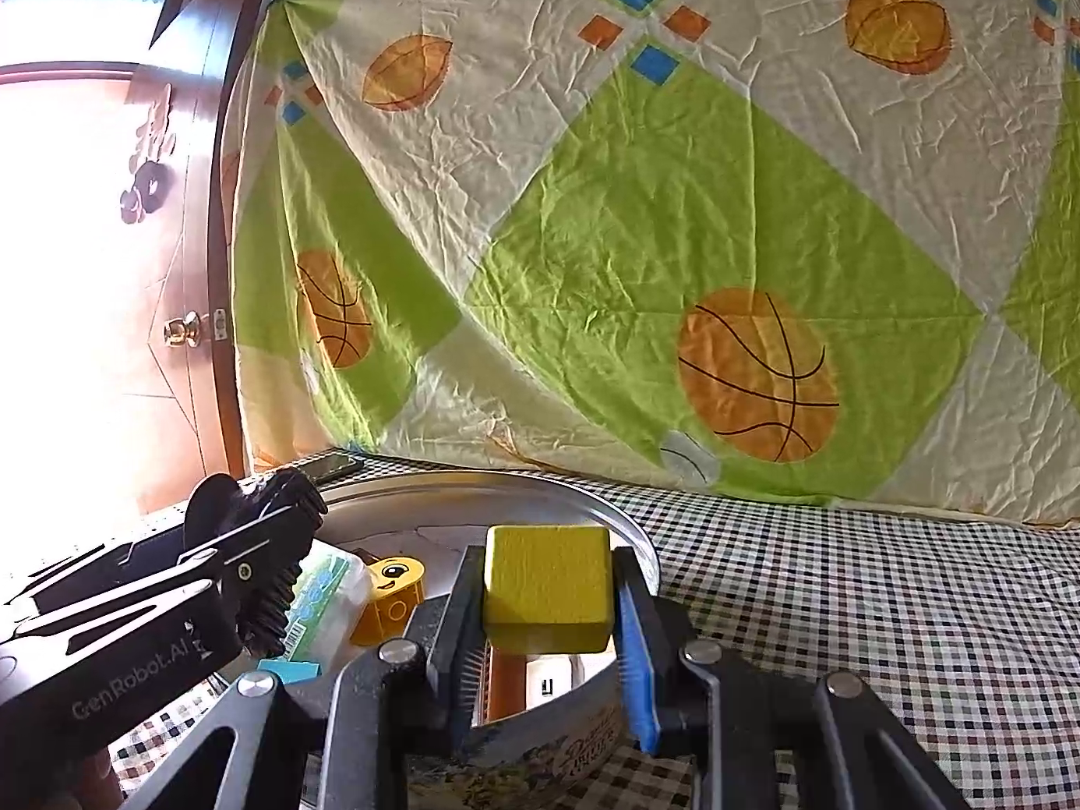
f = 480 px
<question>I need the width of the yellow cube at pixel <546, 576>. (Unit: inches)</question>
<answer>Close to 1.1 inches.</answer>
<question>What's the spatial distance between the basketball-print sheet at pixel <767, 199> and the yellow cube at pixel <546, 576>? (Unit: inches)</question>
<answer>15.6 inches</answer>
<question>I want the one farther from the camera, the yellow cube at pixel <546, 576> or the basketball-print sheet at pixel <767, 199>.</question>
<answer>My answer is the basketball-print sheet.</answer>
